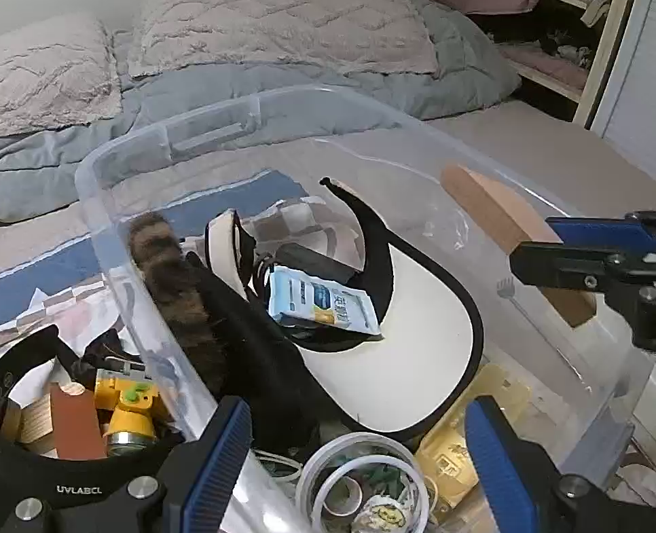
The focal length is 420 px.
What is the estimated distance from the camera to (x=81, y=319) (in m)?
0.387

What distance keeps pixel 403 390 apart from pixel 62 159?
2.001 feet

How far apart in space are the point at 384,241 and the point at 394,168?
0.227ft

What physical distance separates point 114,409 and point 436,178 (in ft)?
1.094

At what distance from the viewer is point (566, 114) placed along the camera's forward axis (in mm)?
952

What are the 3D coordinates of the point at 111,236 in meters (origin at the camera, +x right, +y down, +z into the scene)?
(-0.123, -0.019, 0.216)

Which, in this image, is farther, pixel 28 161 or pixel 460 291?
pixel 28 161

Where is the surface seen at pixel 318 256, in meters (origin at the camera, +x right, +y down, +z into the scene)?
(-0.011, -0.011, 0.453)

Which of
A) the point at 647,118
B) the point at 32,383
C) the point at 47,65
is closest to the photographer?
the point at 32,383

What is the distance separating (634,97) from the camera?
75.9 cm

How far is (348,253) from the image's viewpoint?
491 mm

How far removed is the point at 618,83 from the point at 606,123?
11.7 centimetres

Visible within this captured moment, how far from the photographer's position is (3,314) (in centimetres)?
38.7

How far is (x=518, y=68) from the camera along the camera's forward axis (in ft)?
3.389

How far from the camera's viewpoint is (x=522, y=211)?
16.6 cm

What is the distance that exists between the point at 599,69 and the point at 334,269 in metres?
0.908

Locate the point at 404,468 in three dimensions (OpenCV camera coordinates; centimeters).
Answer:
(4.9, 13.1, 24.7)

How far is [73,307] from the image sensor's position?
15.44 inches

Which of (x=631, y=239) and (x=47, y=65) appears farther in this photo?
(x=47, y=65)

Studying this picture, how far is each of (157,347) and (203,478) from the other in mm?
92

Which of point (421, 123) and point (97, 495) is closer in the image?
point (97, 495)

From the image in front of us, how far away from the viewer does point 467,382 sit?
1.024 feet

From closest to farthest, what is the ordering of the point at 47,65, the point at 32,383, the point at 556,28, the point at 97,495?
1. the point at 97,495
2. the point at 32,383
3. the point at 47,65
4. the point at 556,28
